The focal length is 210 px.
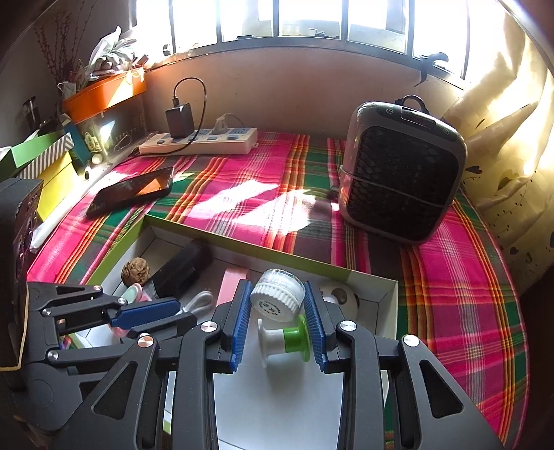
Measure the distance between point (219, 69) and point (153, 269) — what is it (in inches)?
17.48

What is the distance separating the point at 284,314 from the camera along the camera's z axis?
10.3cm

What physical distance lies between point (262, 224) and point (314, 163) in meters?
0.16

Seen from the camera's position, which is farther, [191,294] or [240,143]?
[240,143]

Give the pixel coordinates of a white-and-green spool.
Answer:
(284, 341)

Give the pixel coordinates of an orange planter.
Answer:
(104, 93)

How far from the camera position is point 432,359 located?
1.97 inches

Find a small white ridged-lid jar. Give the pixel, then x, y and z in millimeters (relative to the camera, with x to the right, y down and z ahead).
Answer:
(279, 296), at (2, 31, 101)

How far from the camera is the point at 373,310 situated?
0.15m

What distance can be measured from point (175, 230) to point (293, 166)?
200 millimetres

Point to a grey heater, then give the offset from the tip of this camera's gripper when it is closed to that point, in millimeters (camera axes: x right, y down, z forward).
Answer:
[398,173], offset (103, -86, 24)

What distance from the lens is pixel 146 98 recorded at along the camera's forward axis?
42.8 centimetres

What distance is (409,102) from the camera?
0.30m

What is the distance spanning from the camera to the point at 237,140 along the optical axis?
0.33m

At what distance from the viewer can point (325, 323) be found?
0.260 feet

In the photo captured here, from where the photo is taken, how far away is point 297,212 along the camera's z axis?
23.6 centimetres

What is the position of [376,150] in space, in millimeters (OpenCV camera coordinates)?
(83, -67, 153)

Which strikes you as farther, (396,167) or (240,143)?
(240,143)

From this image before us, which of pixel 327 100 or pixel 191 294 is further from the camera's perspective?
pixel 327 100

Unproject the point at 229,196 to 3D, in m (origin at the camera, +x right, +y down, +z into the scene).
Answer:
(-0.057, -0.044, 0.256)

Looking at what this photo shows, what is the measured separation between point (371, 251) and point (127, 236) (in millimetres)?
240
